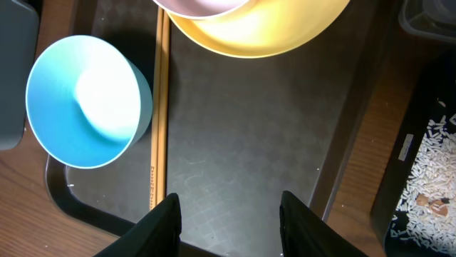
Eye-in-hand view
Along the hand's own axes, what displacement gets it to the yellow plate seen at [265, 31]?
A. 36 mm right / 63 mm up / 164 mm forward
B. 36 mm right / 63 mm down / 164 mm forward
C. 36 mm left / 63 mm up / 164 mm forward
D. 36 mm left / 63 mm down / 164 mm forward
A
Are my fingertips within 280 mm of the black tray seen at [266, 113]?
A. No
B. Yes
B
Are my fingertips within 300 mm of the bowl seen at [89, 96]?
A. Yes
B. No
A
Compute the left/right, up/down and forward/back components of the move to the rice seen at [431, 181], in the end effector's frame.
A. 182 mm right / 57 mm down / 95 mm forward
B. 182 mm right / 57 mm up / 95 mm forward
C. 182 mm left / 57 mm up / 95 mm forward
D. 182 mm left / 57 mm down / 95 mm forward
A
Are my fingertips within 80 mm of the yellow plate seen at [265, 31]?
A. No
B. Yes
A
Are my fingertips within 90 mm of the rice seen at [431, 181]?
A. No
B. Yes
A
